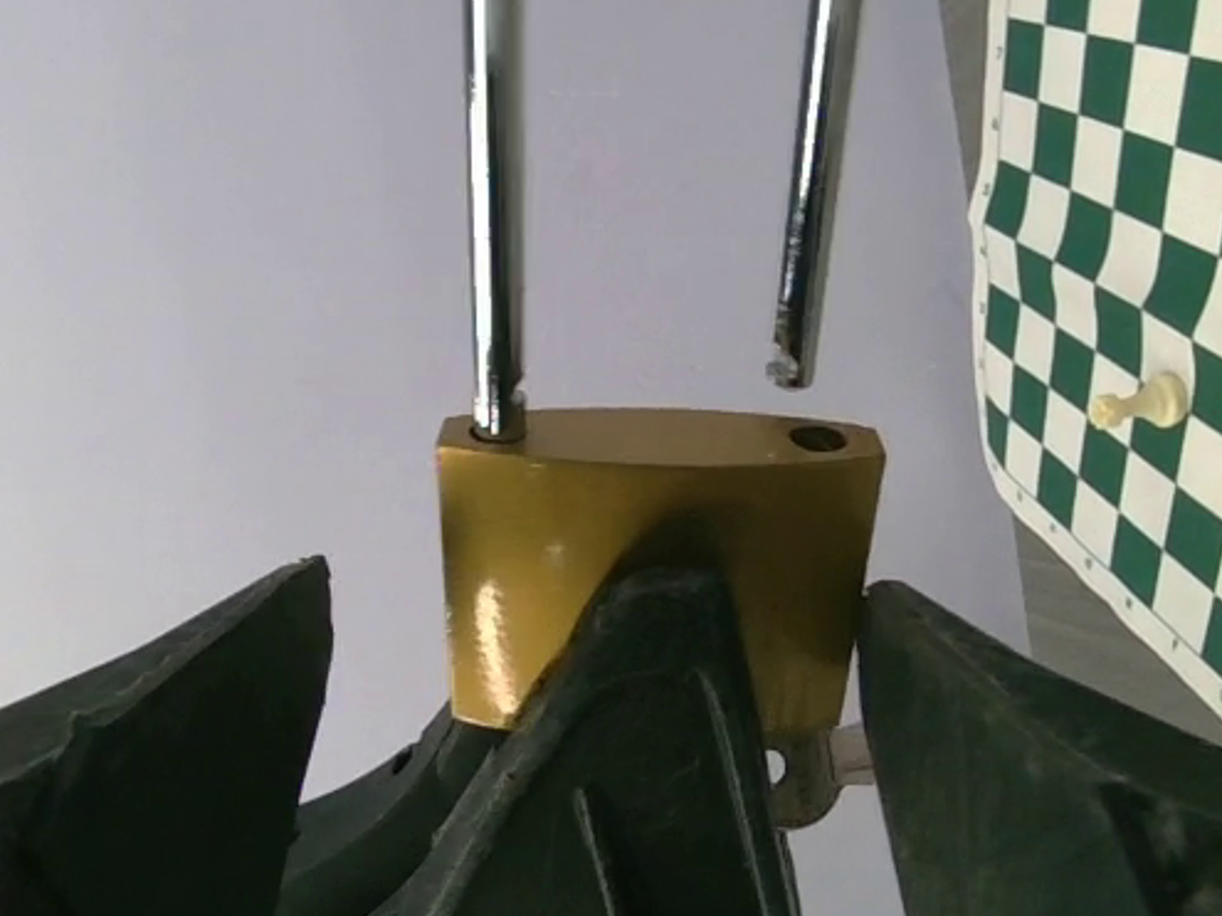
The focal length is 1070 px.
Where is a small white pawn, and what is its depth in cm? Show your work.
Position in the image: (1156, 406)
Opposite edges: (1094, 401), (1188, 401)
Apparent size = 1188 - 1094 = 94 px
Real size ≈ 4.1 cm
Distance from the camera = focal length × real size / apparent size = 1070 × 4.1 / 94 = 46.7 cm
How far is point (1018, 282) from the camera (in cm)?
59.5
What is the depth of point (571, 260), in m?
0.691
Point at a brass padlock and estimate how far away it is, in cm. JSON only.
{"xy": [588, 492], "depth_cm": 12.9}
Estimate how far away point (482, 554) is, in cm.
13.7
